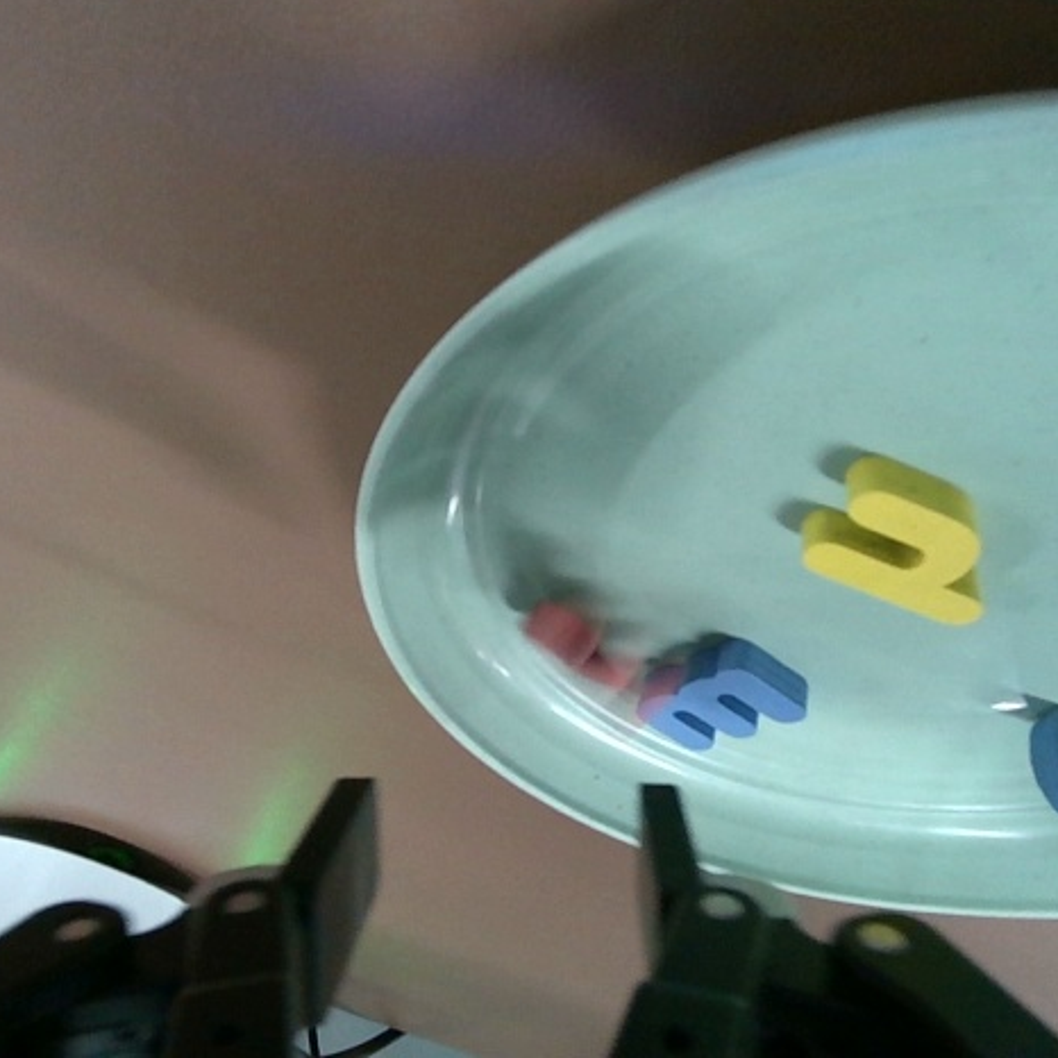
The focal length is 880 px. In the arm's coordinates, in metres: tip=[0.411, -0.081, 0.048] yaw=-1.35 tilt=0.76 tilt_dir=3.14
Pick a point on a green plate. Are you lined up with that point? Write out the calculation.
Green plate: pixel (736, 312)
Where the gripper would land, going straight down: (553, 663)
Gap right in the picture ≈ 0.027 m
Gap up in the picture ≈ 0.090 m
Picture right, in the arm's axes = (cos(yaw), sin(yaw)) = (cos(-1.35), sin(-1.35)) = (0.219, -0.976)
Picture up, in the arm's axes = (-sin(yaw), cos(yaw)) = (0.976, 0.219)
Move = gap right × picture right + gap up × picture up = 0.027 × (0.219, -0.976) + 0.090 × (0.976, 0.219) = (0.094, -0.007) m
New position = tip + move = (0.411, -0.081) + (0.094, -0.007) = (0.505, -0.088) m
Length of the move = √(0.094² + (-0.007)²) = 0.094 m
Lined up (within 0.02 m)? 0.094 ≥ 0.02, so no
